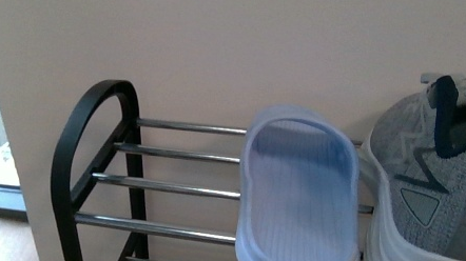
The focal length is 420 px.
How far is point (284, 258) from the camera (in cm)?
26.6
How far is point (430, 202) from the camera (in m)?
0.234
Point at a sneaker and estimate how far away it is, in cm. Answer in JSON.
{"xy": [440, 163], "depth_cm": 23.7}
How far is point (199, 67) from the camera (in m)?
0.467
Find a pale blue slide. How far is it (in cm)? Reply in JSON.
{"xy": [296, 247], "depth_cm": 27.8}
